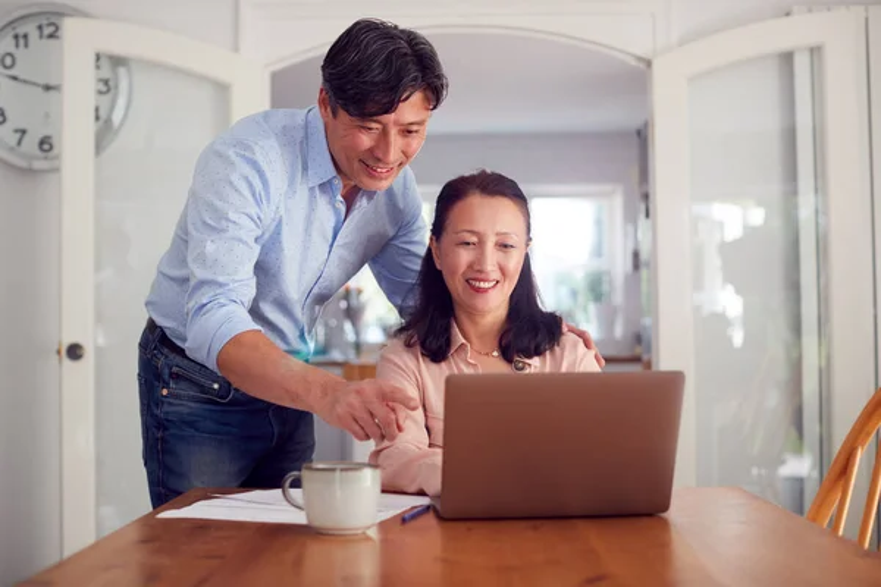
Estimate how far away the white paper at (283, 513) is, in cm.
138.4
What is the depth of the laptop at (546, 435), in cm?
126.8
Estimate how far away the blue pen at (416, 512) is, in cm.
133.5
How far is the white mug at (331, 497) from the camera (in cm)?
119.9
